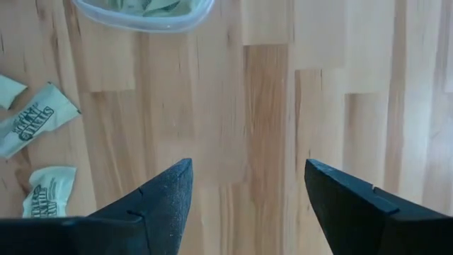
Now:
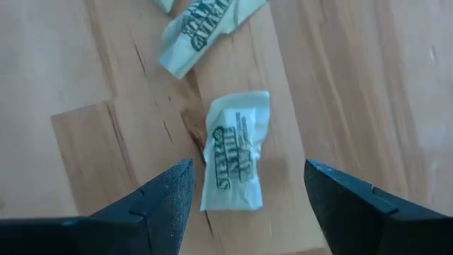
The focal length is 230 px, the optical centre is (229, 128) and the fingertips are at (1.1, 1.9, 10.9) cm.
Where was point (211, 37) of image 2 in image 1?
[37, 133]
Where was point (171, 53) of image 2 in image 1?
[2, 142]
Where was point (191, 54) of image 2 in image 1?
[20, 142]
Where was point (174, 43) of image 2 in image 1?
[6, 136]
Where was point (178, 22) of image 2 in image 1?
[10, 122]
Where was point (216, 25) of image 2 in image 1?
[39, 127]
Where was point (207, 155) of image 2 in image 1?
[26, 203]
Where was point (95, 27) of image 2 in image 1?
out of view
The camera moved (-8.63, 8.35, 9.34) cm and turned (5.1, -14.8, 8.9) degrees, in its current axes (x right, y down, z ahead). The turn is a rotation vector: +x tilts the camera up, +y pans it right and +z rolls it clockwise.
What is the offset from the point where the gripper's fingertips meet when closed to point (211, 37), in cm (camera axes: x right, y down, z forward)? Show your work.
Match in image 1: (37, 133)
Lens distortion: small
With the camera's turn undone = (37, 133) rotated by (-5.1, 14.8, -8.9) degrees = (124, 173)
Shift in y = 173 - 37 = 136 px
Pixels from centre = 173 - 128 = 45 px
Depth = (focal length · move down - pixels from centre · move ahead) / shift = (230 · 8.35 - 45 · 9.34) / 136 = (1920.5 - 420.3) / 136 = 1500.2 / 136 = 11.0 cm
Right of the camera = (x - centre x) · depth / focal length = (211 - 229) · 11.0 / 230 = -0.9 cm
Down from the camera = (y - centre y) · depth / focal length = (37 - 128) · 11.0 / 230 = -4.4 cm
From the fingertips = (right, down, depth) - fingertips = (-0.9, -4.4, 11.0) - (1.1, 1.9, 10.9) = (-2.0, -6.3, 0.1) cm
Would closing now pinch that exact spot? no
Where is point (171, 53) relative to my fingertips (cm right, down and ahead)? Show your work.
Match in image 1: (2, 142)
Lens distortion: small
With the camera's turn undone = (2, 142) rotated by (-5.1, 14.8, -8.9) degrees = (100, 183)
Shift in y = 183 - 53 = 130 px
Pixels from centre = 183 - 128 = 55 px
Depth = (focal length · move down - pixels from centre · move ahead) / shift = (230 · 8.35 - 55 · 9.34) / 130 = (1920.5 - 513.7) / 130 = 1406.8 / 130 = 10.8 cm
Right of the camera = (x - centre x) · depth / focal length = (171 - 229) · 10.8 / 230 = -2.7 cm
Down from the camera = (y - centre y) · depth / focal length = (53 - 128) · 10.8 / 230 = -3.5 cm
From the fingertips = (right, down, depth) - fingertips = (-2.7, -3.5, 10.8) - (1.1, 1.9, 10.9) = (-3.8, -5.4, -0.1) cm
Would closing now pinch that exact spot? no
